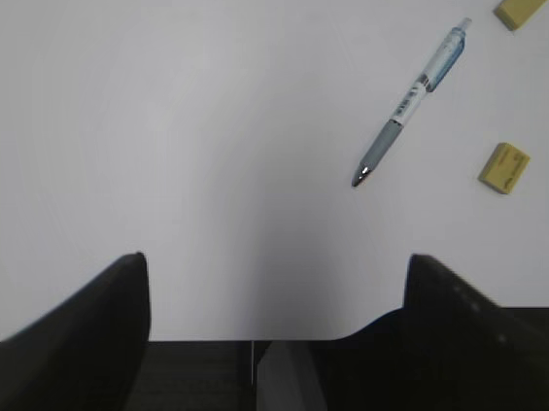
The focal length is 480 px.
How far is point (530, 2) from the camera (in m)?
0.347
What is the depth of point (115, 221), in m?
0.342
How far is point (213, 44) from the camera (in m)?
0.346
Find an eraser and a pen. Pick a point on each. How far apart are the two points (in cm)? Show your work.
Eraser: at (525, 0), depth: about 34.7 cm
Pen: at (452, 47), depth: about 34.7 cm
Offset across the image: about 6.2 cm
Depth offset = 34.7 - 34.7 = 0.0 cm
Distance = sqrt(offset across the image^2 + depth offset^2) = sqrt(6.2^2 + 0.0^2) = 6.2 cm
